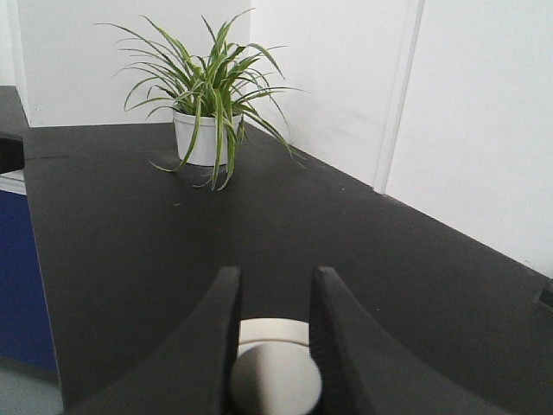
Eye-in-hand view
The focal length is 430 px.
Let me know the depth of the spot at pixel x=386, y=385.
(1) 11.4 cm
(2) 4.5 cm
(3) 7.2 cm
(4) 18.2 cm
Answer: (3)
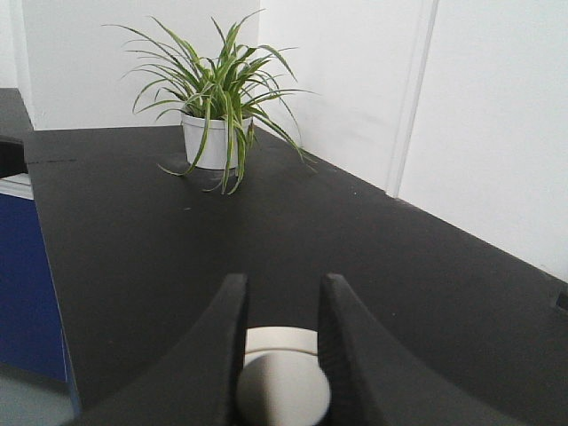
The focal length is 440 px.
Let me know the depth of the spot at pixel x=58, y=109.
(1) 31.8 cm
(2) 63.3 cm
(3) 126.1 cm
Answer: (3)
